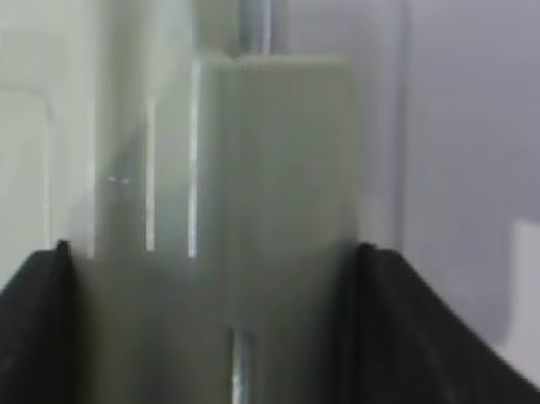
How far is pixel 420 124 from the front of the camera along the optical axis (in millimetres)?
160

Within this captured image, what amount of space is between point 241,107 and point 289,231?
17 mm

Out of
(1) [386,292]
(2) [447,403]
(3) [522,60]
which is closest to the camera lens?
(2) [447,403]

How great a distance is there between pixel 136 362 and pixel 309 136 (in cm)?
3.6

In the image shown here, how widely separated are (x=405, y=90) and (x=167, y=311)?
0.255 ft

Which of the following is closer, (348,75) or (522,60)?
(348,75)

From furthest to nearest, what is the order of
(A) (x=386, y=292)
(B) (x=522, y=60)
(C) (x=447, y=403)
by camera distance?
(B) (x=522, y=60) > (A) (x=386, y=292) > (C) (x=447, y=403)

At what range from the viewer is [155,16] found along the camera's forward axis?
10.3 centimetres

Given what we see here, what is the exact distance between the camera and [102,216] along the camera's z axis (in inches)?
4.22

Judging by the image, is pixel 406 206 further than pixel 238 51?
Yes

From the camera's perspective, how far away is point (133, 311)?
105 mm

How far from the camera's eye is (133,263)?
105mm

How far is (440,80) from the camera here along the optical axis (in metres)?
0.15

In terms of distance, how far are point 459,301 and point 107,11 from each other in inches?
3.51

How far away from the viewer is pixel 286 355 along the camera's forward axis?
0.10 metres

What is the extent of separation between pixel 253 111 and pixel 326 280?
0.081ft

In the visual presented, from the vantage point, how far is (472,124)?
15.1 cm

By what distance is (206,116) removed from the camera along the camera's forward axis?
9.8 cm

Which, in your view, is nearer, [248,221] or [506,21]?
[248,221]

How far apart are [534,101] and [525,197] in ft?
0.06

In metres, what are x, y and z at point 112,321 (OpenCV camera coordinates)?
(-0.020, 0.015, 0.107)

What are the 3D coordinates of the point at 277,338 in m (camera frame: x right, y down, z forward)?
(0.001, 0.017, 0.104)

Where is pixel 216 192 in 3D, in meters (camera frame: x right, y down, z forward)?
(-0.006, -0.001, 0.099)
